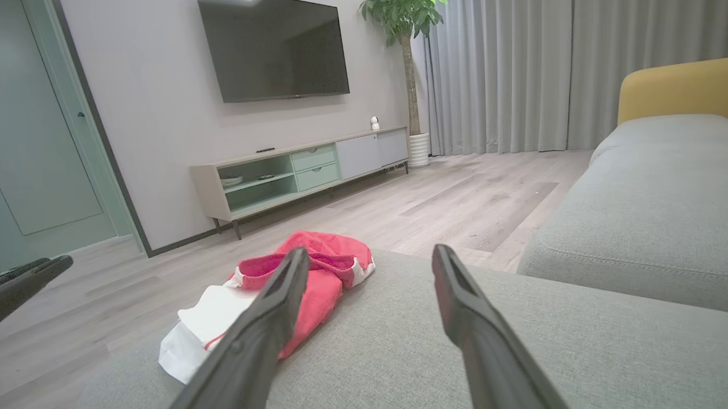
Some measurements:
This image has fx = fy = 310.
Is the surface at 317,118 further away from the camera than the surface at 385,293? yes
Does the surface at 107,301 or the surface at 376,396 sit farther from the camera? It's the surface at 107,301.
checking depth order, the surface at 242,90 or the surface at 451,132 nearer the camera? The surface at 242,90 is nearer the lens.
Depth to the surface at 32,198, please. The depth is 225 cm.
